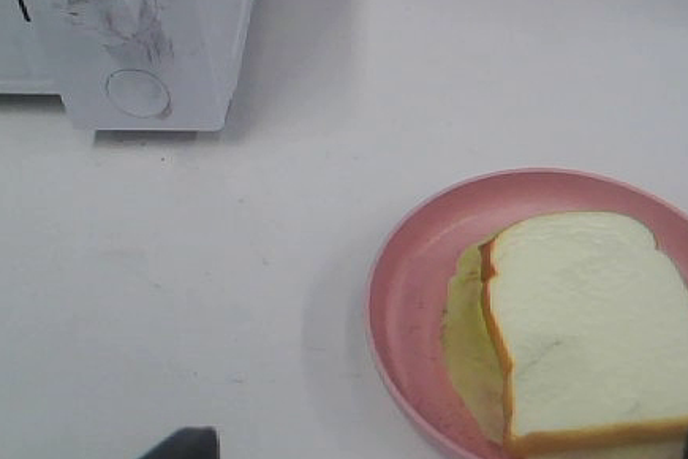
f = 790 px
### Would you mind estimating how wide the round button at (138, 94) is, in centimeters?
Around 3.5 centimeters.

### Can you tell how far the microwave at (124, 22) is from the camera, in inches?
Around 16.8 inches.

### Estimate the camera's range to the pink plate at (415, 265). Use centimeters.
Around 45.1 centimeters.

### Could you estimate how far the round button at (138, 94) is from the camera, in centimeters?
Around 48.1 centimeters.

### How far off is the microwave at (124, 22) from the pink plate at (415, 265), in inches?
Around 8.0 inches.

